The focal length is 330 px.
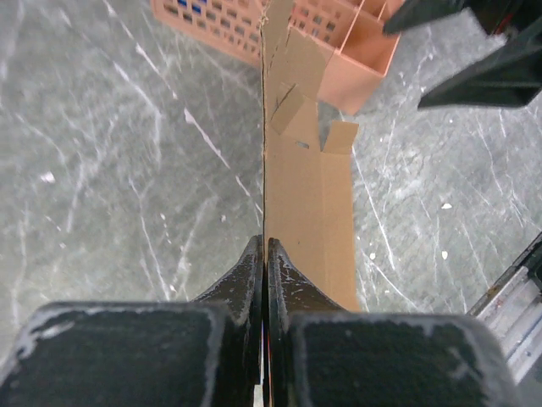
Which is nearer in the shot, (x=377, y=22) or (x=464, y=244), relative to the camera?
(x=377, y=22)

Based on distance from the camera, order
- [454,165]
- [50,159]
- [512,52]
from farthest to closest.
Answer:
1. [454,165]
2. [50,159]
3. [512,52]

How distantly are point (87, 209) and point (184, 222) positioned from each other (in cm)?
10.8

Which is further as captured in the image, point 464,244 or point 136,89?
point 464,244

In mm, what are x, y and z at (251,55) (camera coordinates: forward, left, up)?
(462, 27, 210)

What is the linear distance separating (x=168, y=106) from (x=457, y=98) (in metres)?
0.331

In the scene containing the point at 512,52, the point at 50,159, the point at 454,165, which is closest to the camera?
the point at 512,52

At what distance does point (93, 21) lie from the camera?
0.445 metres

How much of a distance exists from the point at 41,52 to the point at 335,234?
43.9cm

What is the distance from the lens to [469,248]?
1.496ft

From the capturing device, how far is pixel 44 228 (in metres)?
0.358

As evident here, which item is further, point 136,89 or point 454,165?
point 454,165

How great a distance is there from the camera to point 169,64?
17.67 inches

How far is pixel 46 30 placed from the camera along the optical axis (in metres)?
0.428

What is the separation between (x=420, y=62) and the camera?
54.3 cm

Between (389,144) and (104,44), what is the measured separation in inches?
16.42

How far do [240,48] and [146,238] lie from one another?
285 mm

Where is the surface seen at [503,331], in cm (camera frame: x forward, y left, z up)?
(42.9, -30.5, -16.4)

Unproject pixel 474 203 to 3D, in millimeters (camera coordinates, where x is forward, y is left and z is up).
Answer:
(480, -299, 4)

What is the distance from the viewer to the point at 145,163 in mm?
402

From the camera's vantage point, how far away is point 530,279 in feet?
1.510

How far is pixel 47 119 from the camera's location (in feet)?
1.292

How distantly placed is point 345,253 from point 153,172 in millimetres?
256
